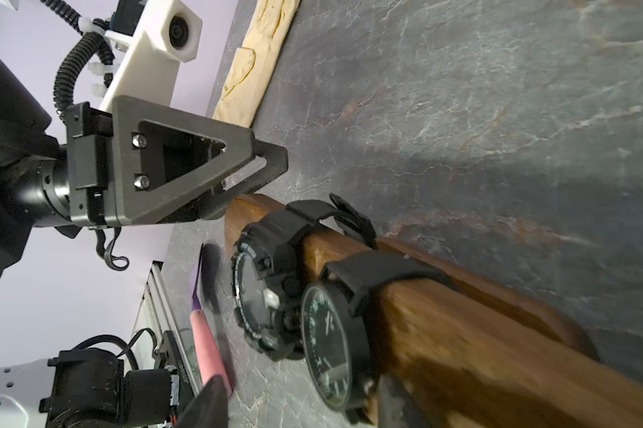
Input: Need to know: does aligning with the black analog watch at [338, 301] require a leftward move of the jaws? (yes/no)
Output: no
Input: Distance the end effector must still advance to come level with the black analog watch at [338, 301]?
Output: Moving straight along its axis, the tool tip reaches the level of the black analog watch at [338, 301] after 22 millimetres.
